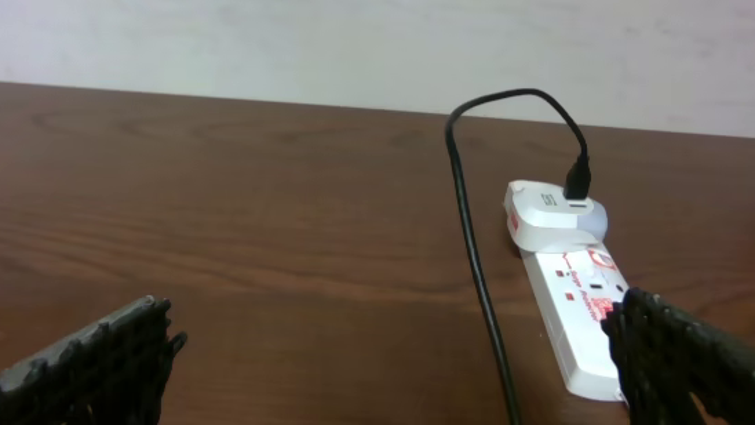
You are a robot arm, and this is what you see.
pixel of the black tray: No black tray in view
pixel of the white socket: [580, 308]
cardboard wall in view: NO
